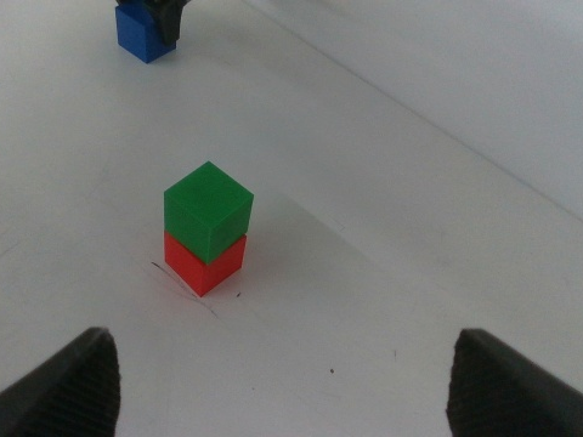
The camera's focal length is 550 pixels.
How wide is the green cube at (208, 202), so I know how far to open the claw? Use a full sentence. In reality, the green cube at (208, 202) is 6.8 cm wide.
